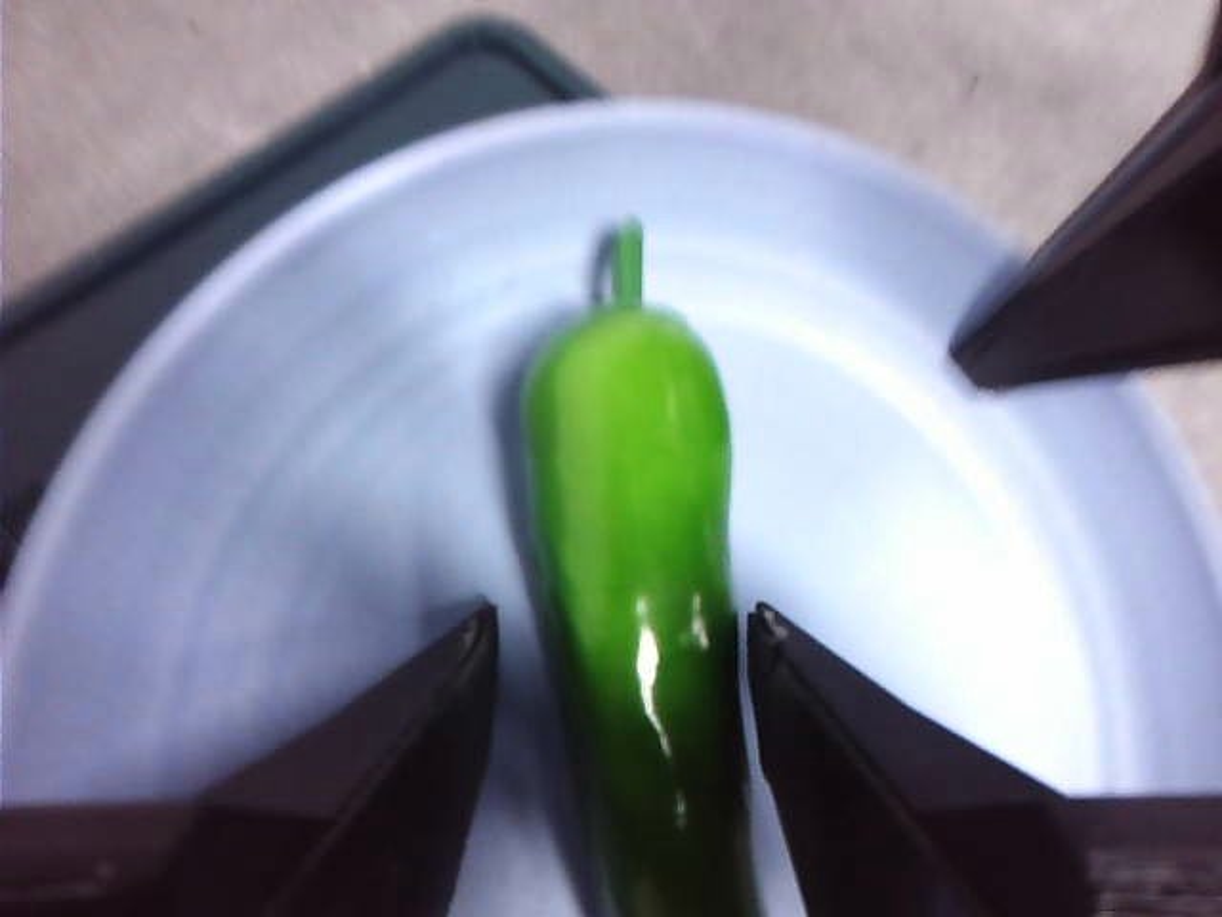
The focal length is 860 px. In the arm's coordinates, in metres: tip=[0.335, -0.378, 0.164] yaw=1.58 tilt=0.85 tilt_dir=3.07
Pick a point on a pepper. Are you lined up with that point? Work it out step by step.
Pepper: pixel (631, 497)
Spot straight below the gripper: (624, 634)
Gap right in the picture ~ -0.001 m
Gap up in the picture ~ 0.015 m
Picture right, in the arm's axes = (cos(yaw), sin(yaw)) = (cos(1.58), sin(1.58)) = (-0.009, 1.000)
Picture up, in the arm's axes = (-sin(yaw), cos(yaw)) = (-1.000, -0.009)
Move = gap right * picture right + gap up * picture up = -0.001 * (-0.009, 1.000) + 0.015 * (-1.000, -0.009) = (-0.015, -0.001) m
New position = tip + move = (0.335, -0.378) + (-0.015, -0.001) = (0.320, -0.379) m
Distance to move = sqrt((-0.015)**2 + (-0.001)**2) = 0.015 m
Lined up (within 0.02 m)? 0.015 < 0.02, so yes
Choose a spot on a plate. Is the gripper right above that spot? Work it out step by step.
Plate: pixel (917, 537)
Spot straight below the gripper: (624, 634)
Gap right in the picture ~ 0.063 m
Gap up in the picture ~ 0.030 m
Picture right, in the arm's axes = (cos(yaw), sin(yaw)) = (cos(1.58), sin(1.58)) = (-0.009, 1.000)
Picture up, in the arm's axes = (-sin(yaw), cos(yaw)) = (-1.000, -0.009)
Move = gap right * picture right + gap up * picture up = 0.063 * (-0.009, 1.000) + 0.030 * (-1.000, -0.009) = (-0.031, 0.063) m
New position = tip + move = (0.335, -0.378) + (-0.031, 0.063) = (0.304, -0.315) m
Distance to move = sqrt((-0.031)**2 + 0.063**2) = 0.070 m
Lined up (within 0.02 m)? 0.070 >= 0.02, so no
